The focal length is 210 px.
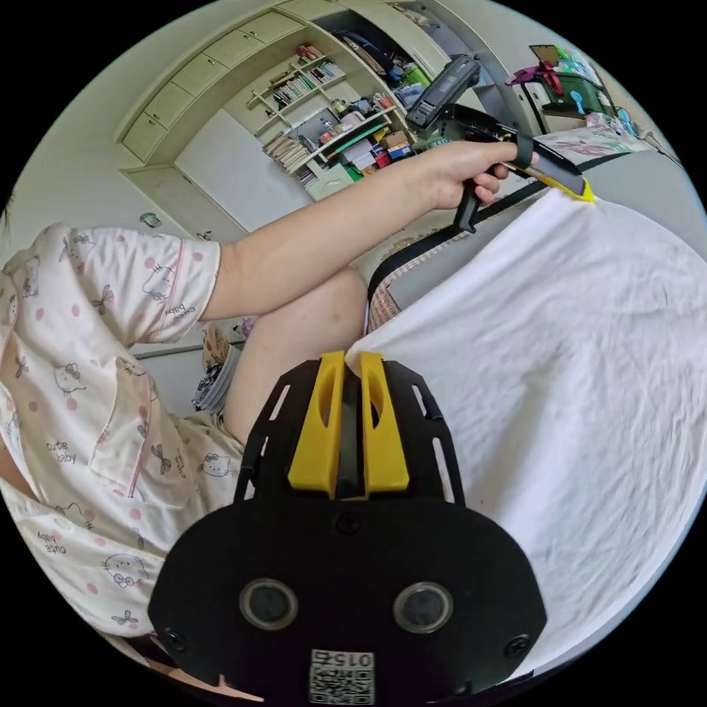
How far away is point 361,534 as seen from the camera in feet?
0.136

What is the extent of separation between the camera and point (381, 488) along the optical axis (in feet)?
0.190

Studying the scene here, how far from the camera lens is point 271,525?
4.2cm

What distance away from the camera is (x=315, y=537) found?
0.041m

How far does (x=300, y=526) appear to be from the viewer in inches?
1.67

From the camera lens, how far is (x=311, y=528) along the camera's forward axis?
4.2cm

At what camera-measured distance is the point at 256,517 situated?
4.3 cm
